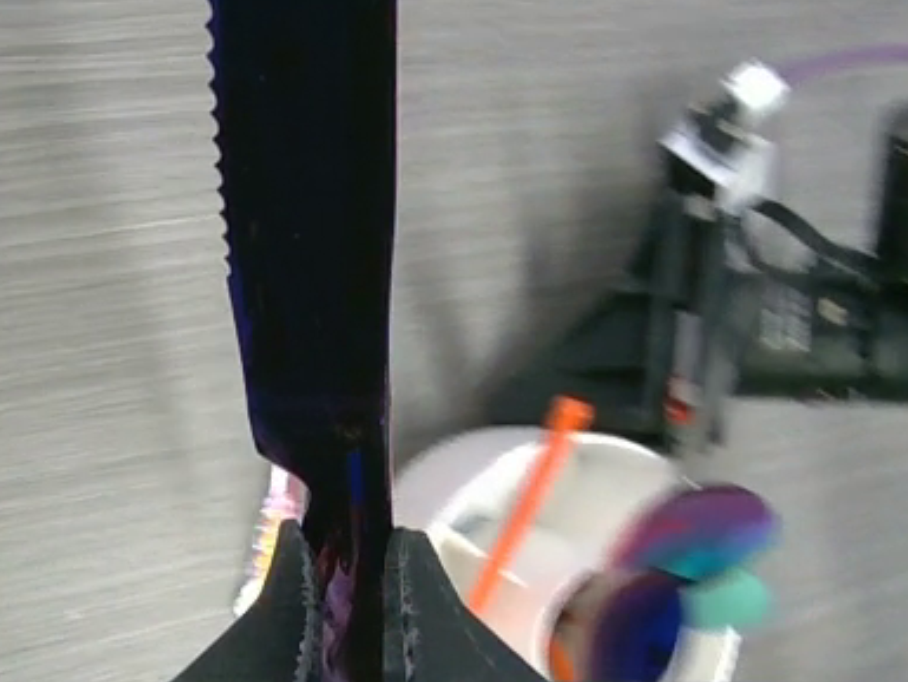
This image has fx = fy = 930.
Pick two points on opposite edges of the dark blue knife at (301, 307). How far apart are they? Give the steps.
True span ≈ 1.8 cm
Edge pixels: (234, 307), (387, 307)
Span in the image = 387 - 234 = 153 px
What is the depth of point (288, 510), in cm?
41.5
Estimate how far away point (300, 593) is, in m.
0.113
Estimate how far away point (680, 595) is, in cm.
27.9
